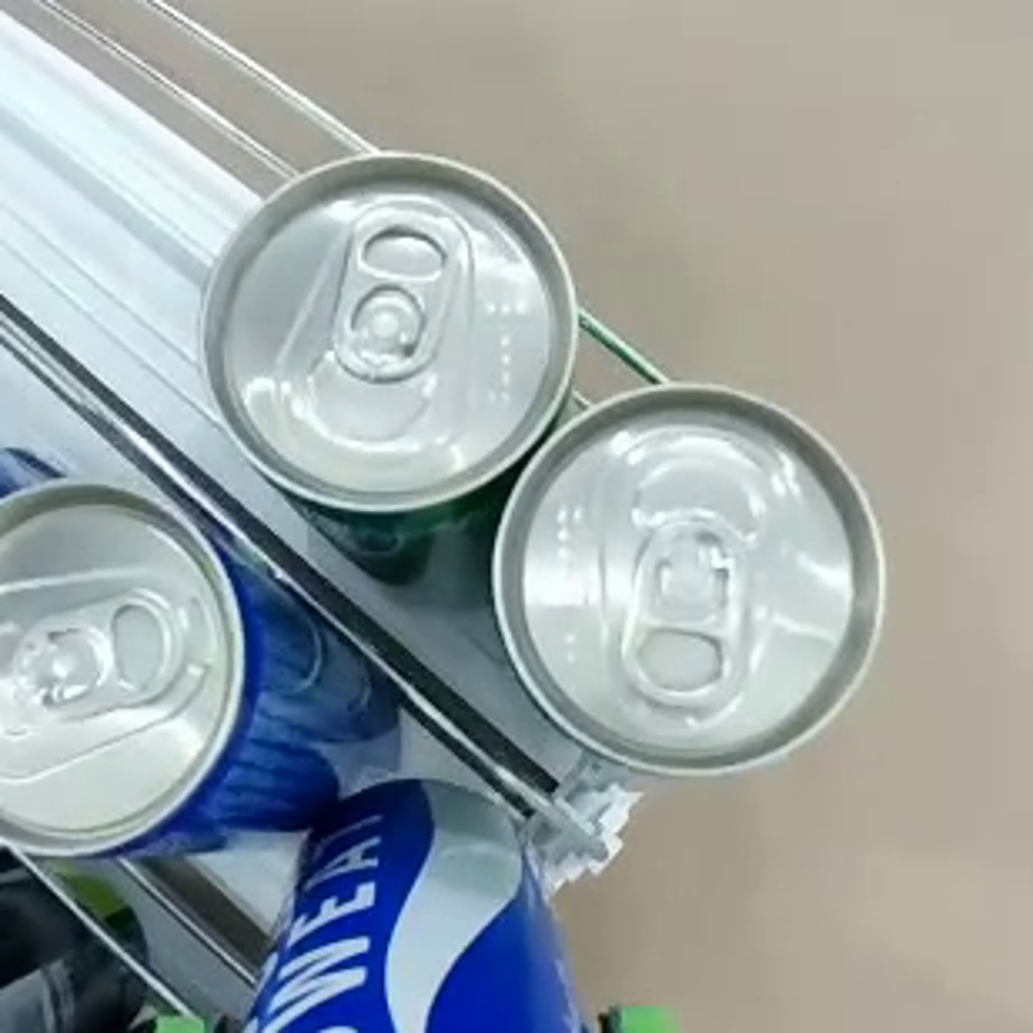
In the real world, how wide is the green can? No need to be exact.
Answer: 0.05 m
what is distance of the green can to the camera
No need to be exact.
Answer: 0.16 m
